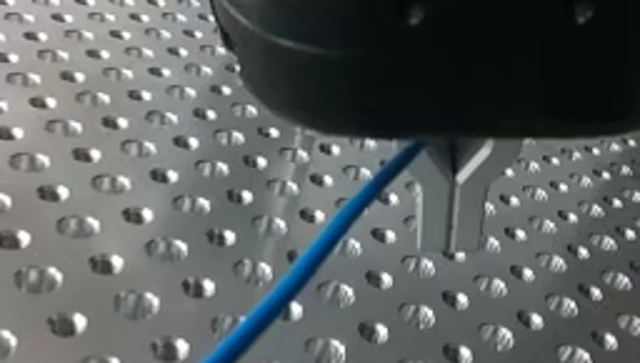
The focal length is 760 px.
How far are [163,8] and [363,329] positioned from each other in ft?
0.595

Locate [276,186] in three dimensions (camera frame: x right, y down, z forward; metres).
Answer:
(-0.012, 0.001, 0.215)

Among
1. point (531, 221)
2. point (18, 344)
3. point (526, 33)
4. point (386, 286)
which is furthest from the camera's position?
point (531, 221)

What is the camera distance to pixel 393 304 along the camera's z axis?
0.180 meters

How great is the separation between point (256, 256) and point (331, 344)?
1.24 inches

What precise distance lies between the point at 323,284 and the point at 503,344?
45 mm

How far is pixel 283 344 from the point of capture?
0.160 meters

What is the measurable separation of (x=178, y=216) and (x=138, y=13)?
0.130 m

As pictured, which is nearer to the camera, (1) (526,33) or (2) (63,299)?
(1) (526,33)

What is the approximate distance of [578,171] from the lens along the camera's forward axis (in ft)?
0.890

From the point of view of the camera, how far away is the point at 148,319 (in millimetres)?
158

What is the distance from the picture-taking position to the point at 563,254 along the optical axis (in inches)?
8.59

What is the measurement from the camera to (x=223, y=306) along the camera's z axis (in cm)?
16.6

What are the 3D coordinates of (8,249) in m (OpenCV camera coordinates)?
(-0.065, 0.014, 0.168)

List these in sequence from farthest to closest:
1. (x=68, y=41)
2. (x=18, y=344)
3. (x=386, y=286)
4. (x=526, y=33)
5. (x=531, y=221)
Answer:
(x=68, y=41) → (x=531, y=221) → (x=386, y=286) → (x=18, y=344) → (x=526, y=33)

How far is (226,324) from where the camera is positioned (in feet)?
0.534

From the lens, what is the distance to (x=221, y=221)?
0.631ft

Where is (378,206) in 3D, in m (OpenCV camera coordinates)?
(0.017, 0.007, 0.216)

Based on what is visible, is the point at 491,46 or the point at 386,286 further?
the point at 386,286

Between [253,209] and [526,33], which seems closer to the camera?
[526,33]

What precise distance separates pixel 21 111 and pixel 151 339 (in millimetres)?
92

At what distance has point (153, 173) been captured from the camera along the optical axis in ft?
0.676
